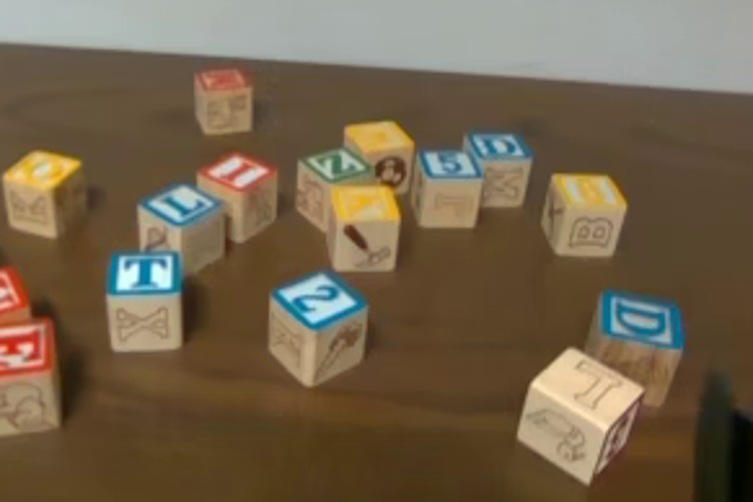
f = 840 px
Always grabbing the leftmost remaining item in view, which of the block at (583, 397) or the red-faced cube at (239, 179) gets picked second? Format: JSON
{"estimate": "the block"}
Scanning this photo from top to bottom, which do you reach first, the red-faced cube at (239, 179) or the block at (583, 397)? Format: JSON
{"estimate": "the red-faced cube"}
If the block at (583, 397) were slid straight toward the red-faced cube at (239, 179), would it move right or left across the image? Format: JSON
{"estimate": "left"}
